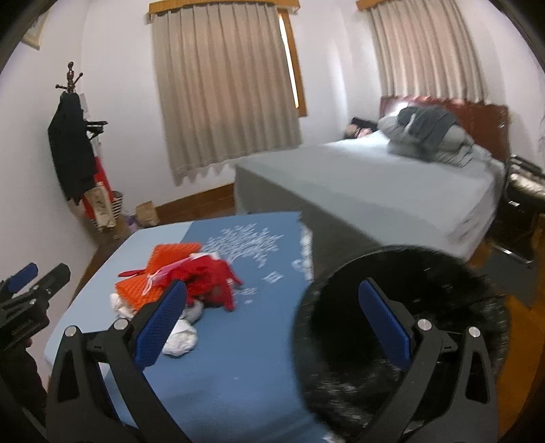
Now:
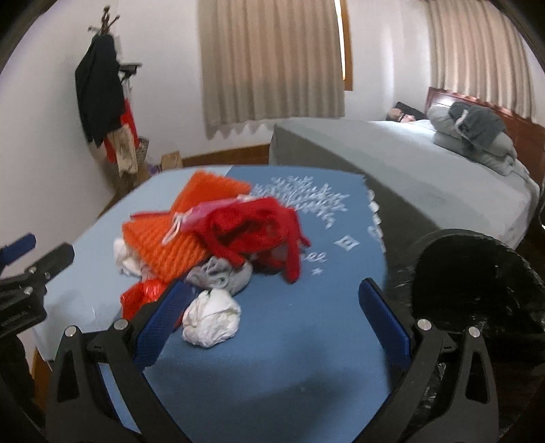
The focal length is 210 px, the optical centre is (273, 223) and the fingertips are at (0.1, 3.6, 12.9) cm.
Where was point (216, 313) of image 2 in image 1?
[178, 333]
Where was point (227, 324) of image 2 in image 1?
[186, 340]
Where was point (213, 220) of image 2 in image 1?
[170, 277]
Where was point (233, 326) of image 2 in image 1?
[192, 341]
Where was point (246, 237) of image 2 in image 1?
[194, 285]
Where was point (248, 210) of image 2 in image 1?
[190, 268]
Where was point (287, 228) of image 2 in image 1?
[219, 276]
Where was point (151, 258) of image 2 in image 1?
[137, 305]
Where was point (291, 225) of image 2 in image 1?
[223, 273]
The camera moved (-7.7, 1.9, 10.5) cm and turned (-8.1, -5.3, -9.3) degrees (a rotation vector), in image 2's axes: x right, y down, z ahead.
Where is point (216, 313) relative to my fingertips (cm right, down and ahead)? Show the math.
Match in image 1: (178, 333)
Lens distortion: too large to triangulate
Estimated depth ~ 14.9 cm
Right of the camera ~ -4.5 cm
Down from the camera ~ 7.0 cm
From the fingertips = (right, down, depth) - fingertips = (-4.5, 7.0, 14.9) - (0.1, 3.6, 12.9) = (-4.6, 3.4, 2.0) cm
Between the fingers? no
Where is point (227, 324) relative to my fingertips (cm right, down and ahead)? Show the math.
Match in image 1: (186, 340)
Lens distortion: too large to triangulate
Estimated depth ~ 15.4 cm
Right of the camera ~ -3.8 cm
Down from the camera ~ 8.2 cm
From the fingertips = (right, down, depth) - fingertips = (-3.8, 8.2, 15.4) - (0.1, 3.6, 12.9) = (-3.9, 4.6, 2.5) cm
Between the fingers? no
